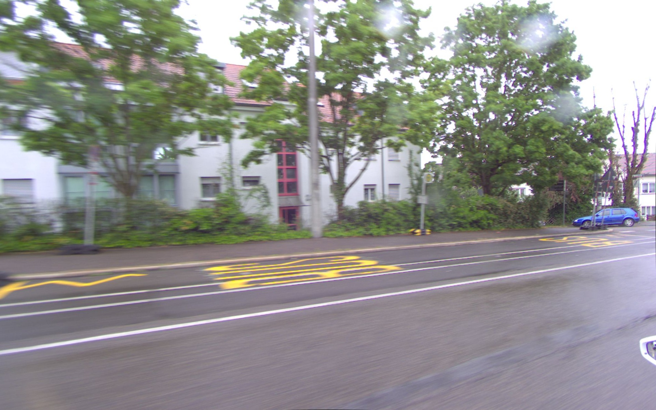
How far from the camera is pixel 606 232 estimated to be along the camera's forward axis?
16428 millimetres

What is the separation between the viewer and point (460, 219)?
15.8 metres

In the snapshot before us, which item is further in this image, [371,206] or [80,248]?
[371,206]

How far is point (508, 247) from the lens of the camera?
11.0 meters

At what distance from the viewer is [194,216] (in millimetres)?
10113

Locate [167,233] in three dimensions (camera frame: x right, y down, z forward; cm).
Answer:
(-483, 73, 998)

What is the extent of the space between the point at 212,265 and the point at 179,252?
4.81 feet

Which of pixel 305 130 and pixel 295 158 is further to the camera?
pixel 295 158

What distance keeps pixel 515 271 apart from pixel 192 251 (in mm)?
7751

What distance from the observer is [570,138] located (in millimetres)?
16663

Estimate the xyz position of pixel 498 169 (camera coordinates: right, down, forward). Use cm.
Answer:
(983, -213, 1971)

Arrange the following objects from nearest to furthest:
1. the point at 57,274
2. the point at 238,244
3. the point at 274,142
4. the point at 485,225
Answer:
the point at 57,274 → the point at 238,244 → the point at 274,142 → the point at 485,225

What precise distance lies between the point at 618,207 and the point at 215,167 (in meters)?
29.5

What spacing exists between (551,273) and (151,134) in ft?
38.2

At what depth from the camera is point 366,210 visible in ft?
44.7

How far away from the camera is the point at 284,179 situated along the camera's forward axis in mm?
19637

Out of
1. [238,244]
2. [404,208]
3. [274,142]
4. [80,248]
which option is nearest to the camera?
[80,248]

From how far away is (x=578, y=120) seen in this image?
16960 mm

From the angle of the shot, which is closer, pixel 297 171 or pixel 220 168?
pixel 220 168

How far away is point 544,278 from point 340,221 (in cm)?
735

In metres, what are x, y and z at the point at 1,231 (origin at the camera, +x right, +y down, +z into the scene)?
(-8.31, 0.58, 8.49)

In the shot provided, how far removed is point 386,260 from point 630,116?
3203cm

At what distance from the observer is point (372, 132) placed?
12.8 metres
